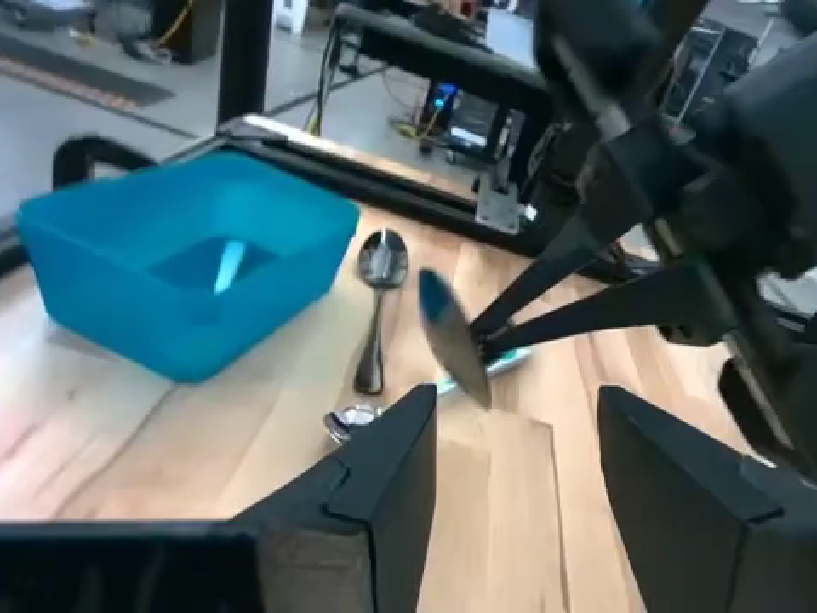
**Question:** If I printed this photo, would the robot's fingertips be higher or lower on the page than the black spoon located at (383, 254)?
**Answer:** Lower

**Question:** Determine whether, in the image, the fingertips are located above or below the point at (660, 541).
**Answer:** Above

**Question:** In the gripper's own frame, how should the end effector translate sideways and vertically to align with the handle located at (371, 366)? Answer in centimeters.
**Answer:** Left: 7.7 cm / down: 10.6 cm

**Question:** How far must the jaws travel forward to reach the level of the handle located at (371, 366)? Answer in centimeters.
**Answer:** 23.9 cm

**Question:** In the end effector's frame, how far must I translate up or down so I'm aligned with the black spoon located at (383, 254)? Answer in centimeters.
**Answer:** Down: 5.8 cm

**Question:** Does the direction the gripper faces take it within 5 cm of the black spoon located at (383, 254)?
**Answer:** No

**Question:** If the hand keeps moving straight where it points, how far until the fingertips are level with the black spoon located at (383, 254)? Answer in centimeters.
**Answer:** 35.8 cm

